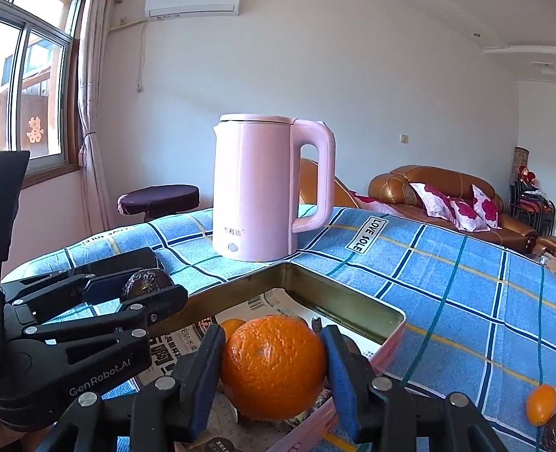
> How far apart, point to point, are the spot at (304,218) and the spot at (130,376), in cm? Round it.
34 centimeters
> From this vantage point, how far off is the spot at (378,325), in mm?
224 millimeters
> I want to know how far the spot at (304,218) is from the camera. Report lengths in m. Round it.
0.41 meters
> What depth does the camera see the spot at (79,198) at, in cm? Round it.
161 centimeters
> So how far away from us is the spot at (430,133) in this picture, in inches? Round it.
100 inches
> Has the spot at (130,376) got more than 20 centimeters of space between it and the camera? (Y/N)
N
